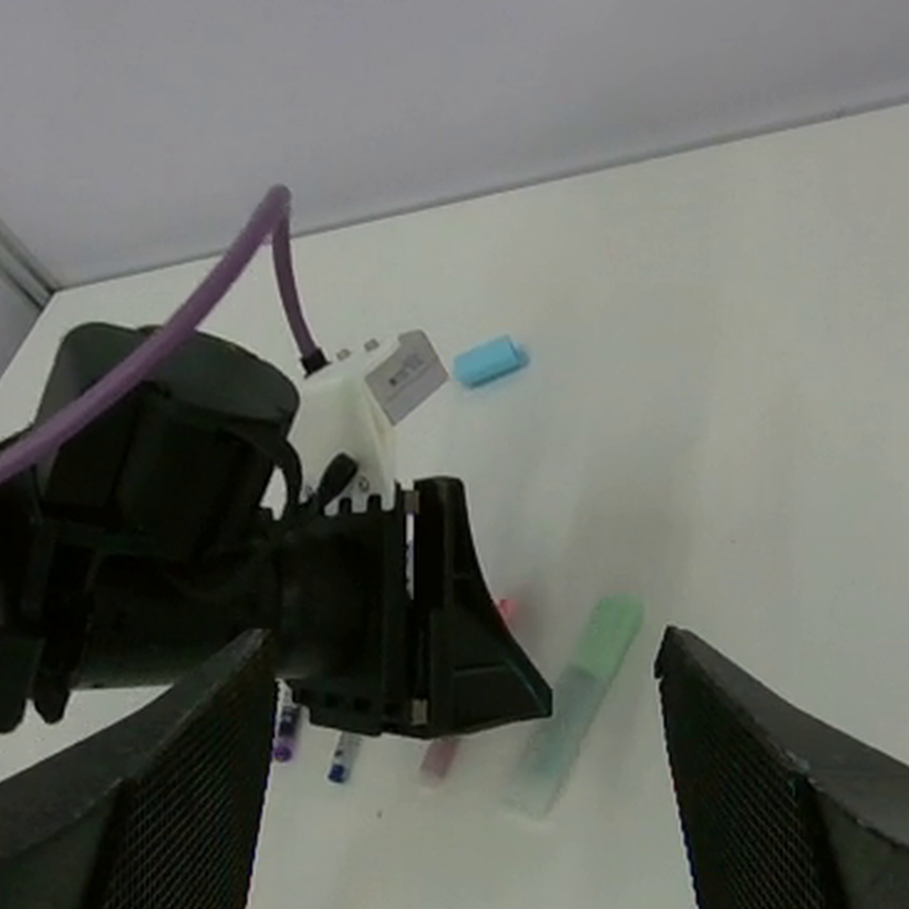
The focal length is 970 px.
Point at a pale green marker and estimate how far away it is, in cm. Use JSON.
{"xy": [548, 756], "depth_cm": 45.7}
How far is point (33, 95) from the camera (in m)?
0.81
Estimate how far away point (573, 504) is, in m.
0.54
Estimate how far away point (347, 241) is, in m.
0.81
